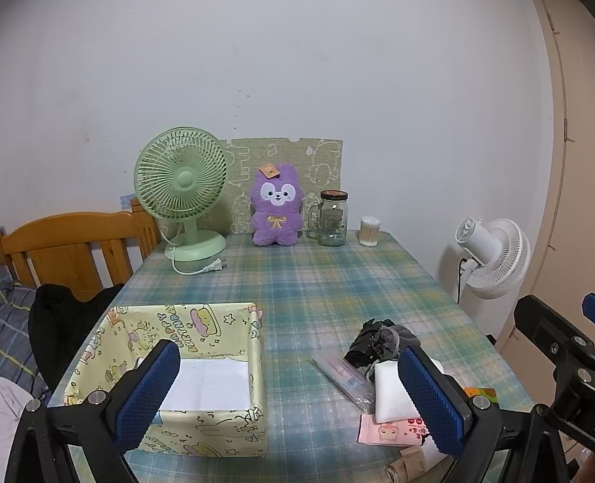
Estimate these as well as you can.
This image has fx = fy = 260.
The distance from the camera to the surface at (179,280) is 531 millimeters.
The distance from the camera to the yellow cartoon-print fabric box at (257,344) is 243 millimeters.
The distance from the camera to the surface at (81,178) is 637 millimeters.
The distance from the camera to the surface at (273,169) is 700 millimeters.
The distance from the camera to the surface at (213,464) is 187 millimeters.
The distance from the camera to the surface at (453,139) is 738 millimeters.
